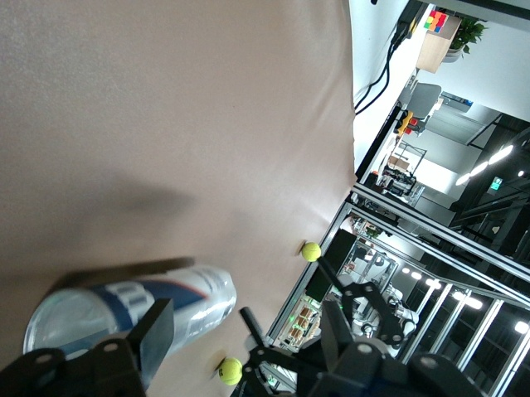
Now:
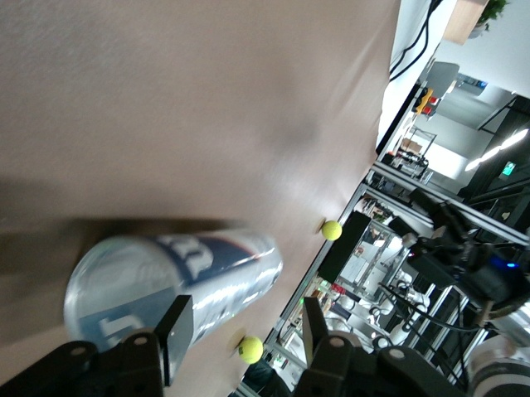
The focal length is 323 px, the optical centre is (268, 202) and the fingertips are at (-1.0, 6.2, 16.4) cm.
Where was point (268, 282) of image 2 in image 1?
[218, 315]
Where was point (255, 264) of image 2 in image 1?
[201, 302]
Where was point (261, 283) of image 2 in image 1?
[211, 316]
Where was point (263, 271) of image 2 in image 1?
[211, 306]
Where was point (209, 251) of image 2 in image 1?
[151, 296]
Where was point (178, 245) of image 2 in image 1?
[124, 293]
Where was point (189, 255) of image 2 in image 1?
[133, 303]
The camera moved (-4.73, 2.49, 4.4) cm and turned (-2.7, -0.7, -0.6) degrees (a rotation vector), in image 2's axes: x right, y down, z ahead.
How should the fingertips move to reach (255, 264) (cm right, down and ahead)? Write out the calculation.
In image 1: (201, 302)
Lens distortion: small
Without the rotation = (201, 302) rotated by (2.7, 0.7, 0.6) degrees = (205, 285)
Shift in x = 205 - 255 = -50 px
Pixels from centre = 205 - 268 = -63 px
Depth = (focal length * move right - pixels from centre * move ahead) / shift = (323 * (-4.73) - (-63) * 4.4) / (-50) = (-1527.79 - (-277.2)) / (-50) = -1250.59 / (-50) = 25.0 cm
Right of the camera = (x - centre x) * depth / focal length = (255 - 268) * 25.0 / 323 = -1.0 cm
Down from the camera = (y - centre y) * depth / focal length = (264 - 202) * 25.0 / 323 = 4.8 cm
From the fingertips = (right, down, depth) - fingertips = (-1.0, 4.8, 25.0) - (-1.0, 6.2, 16.4) = (0.0, -1.4, 8.6) cm
Would the fingertips close on that exact spot? no
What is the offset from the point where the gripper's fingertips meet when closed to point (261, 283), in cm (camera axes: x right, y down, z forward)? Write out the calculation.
In image 1: (211, 316)
Lens distortion: small
Without the rotation = (211, 316) rotated by (2.7, 0.7, 0.6) degrees = (215, 298)
Shift in x = 215 - 261 = -46 px
Pixels from centre = 215 - 268 = -53 px
Depth = (focal length * move right - pixels from centre * move ahead) / shift = (323 * (-4.73) - (-53) * 4.4) / (-46) = (-1527.79 - (-233.2)) / (-46) = -1294.59 / (-46) = 28.1 cm
Right of the camera = (x - centre x) * depth / focal length = (261 - 268) * 28.1 / 323 = -0.6 cm
Down from the camera = (y - centre y) * depth / focal length = (283 - 202) * 28.1 / 323 = 7.0 cm
From the fingertips = (right, down, depth) - fingertips = (-0.6, 7.0, 28.1) - (-1.0, 6.2, 16.4) = (0.4, 0.8, 11.7) cm
Would the fingertips close on that exact spot? no
